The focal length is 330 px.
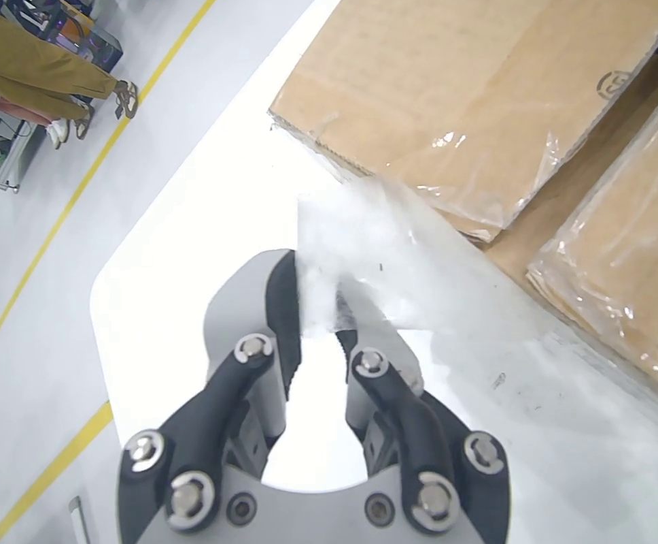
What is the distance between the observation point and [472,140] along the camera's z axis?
0.349ft

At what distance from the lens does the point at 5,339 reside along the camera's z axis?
7.150 feet

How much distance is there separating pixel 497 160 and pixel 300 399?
0.859ft

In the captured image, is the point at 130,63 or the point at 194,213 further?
the point at 130,63

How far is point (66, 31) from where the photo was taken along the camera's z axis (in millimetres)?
1923

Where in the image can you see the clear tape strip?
[407, 272]

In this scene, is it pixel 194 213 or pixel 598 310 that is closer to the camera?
pixel 598 310

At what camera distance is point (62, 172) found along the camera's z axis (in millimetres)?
2218

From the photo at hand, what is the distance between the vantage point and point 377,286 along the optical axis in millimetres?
104

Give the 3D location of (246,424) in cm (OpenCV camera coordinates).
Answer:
(-2.1, 3.9, 8.1)

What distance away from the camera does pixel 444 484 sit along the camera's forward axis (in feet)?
0.20

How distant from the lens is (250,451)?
8.3 cm

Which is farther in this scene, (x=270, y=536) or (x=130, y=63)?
(x=130, y=63)

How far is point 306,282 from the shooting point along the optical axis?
111mm

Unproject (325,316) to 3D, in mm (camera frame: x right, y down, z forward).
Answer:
(-1, 15, 107)

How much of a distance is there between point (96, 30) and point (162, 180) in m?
1.46

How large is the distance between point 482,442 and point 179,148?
1.79m

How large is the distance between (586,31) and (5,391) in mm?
3176
